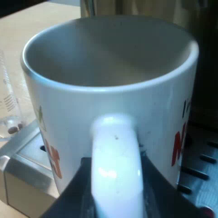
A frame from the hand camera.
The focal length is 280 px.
Q: Could you figure out which of the point at (142, 59) and the point at (36, 16) is farther away?
(A) the point at (36, 16)
(B) the point at (142, 59)
A: (A)
Q: How far away does the point at (23, 122) sit from the point where this was shot?
(A) 31.5 cm
(B) 17.6 cm
A: (A)
Q: How far does the camera sit from the point at (214, 12)?
(A) 18.7 cm
(B) 4.7 cm
(C) 37.3 cm
(D) 9.4 cm
A: (A)
Q: Estimate the distance from the camera to the point at (210, 21).
(A) 19.2 cm
(B) 10.8 cm
(C) 34.3 cm
A: (A)
